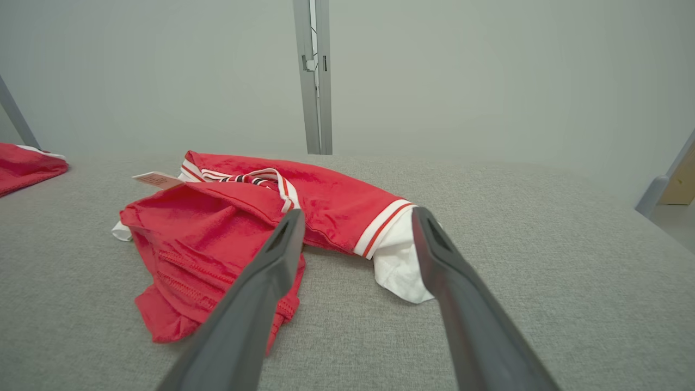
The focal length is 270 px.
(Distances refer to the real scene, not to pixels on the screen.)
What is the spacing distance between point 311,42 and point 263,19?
0.408 ft

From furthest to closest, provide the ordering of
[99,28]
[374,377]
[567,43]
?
1. [99,28]
2. [567,43]
3. [374,377]

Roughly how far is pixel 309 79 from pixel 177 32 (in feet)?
1.154

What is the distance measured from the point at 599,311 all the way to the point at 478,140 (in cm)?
58.8

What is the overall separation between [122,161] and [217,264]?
391 mm

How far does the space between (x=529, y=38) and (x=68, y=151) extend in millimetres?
1419

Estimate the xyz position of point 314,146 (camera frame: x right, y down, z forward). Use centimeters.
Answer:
(-9.5, -14.4, 78.9)

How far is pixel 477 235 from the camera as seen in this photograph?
0.939ft

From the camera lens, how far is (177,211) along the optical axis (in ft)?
0.843

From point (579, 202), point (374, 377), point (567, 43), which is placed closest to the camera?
point (374, 377)

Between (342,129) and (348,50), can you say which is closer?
(348,50)

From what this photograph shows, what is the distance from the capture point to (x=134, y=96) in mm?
761

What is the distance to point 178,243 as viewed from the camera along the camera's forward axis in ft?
0.692

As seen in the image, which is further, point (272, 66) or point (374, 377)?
point (272, 66)

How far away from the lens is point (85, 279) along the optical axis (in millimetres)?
233

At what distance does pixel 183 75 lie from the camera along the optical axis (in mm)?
717

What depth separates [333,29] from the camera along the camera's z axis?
0.629 m

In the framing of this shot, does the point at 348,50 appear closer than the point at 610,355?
No

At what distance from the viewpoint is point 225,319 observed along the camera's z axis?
0.063 metres

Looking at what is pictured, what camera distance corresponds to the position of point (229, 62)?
688 millimetres

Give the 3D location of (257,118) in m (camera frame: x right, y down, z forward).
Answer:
(-0.256, -0.216, 0.759)

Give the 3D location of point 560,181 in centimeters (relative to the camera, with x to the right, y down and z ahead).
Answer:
(32.9, -2.1, 40.8)

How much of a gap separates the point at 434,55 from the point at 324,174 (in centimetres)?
51.1
